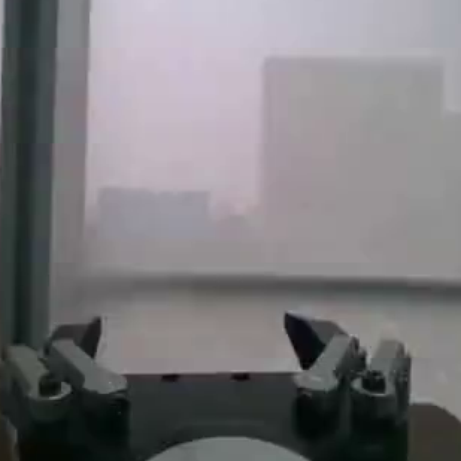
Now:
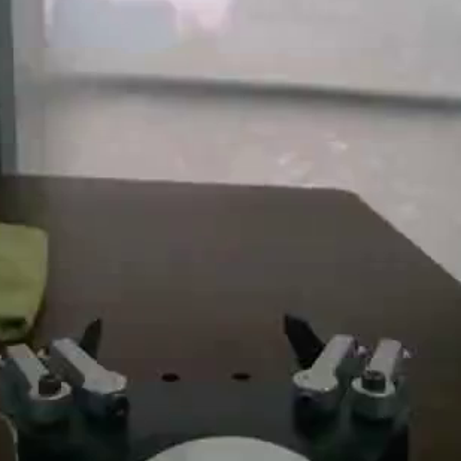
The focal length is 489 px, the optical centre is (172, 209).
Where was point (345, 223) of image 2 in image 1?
[444, 453]
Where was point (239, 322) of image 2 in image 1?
out of view
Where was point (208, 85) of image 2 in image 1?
[252, 282]
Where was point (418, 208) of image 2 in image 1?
out of view
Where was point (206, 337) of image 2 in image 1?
out of view
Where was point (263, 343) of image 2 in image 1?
out of view
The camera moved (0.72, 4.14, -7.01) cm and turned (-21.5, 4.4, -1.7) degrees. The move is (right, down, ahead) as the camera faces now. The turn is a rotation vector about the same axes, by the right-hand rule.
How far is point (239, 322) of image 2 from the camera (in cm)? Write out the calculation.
In image 1: out of view, so can't triangulate
Estimated depth ≈ 42.9 cm
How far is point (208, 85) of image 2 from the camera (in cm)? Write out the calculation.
In image 1: (252, 282)
Lens distortion: small
Without the rotation = (252, 282) rotated by (21.5, -4.4, 1.7) degrees = (215, 98)
Parallax in y = 98 - 85 = 13 px
Pixels from centre = 98 - 209 = -111 px
Depth = (focal length · move down - pixels from centre · move ahead) / parallax = (489 · 4.14 - (-111) · (-7.01)) / 13 = (2024.46 - 778.11) / 13 = 1246.35 / 13 = 95.9 cm
